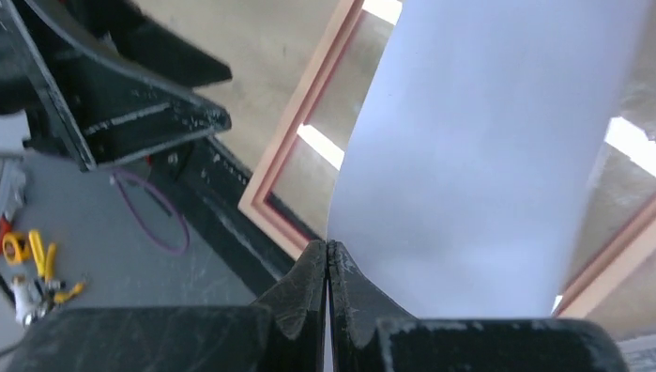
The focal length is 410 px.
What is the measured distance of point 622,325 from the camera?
0.328 metres

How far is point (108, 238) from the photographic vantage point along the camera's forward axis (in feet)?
2.162

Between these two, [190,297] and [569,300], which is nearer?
[569,300]

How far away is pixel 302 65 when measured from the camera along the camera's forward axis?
1.438 feet

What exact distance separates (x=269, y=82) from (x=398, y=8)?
6.46 inches

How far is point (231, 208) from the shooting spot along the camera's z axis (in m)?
0.519

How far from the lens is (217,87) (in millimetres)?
501

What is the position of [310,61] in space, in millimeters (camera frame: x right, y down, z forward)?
(-19, -132, 430)

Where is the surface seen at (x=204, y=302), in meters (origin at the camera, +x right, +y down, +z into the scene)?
(-0.172, 0.161, 0.570)

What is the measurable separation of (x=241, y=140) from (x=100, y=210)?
32.3 cm

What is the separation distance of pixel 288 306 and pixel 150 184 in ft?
1.850

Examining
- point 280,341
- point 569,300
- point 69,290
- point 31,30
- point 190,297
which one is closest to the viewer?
point 280,341

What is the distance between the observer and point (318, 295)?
9.4cm

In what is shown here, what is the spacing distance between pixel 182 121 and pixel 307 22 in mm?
239

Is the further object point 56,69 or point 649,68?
point 649,68

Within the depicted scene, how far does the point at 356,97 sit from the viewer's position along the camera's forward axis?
0.413 meters

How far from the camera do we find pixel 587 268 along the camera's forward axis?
1.098ft

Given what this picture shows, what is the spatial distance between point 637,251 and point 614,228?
0.93 inches

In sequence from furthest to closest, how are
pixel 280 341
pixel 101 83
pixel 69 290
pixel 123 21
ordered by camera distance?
1. pixel 69 290
2. pixel 123 21
3. pixel 101 83
4. pixel 280 341

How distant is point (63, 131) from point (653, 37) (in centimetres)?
39.5

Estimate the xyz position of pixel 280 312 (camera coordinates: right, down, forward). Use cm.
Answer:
(-0.9, 2.5, 8.0)

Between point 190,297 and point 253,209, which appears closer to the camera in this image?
point 253,209

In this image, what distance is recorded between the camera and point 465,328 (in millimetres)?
34
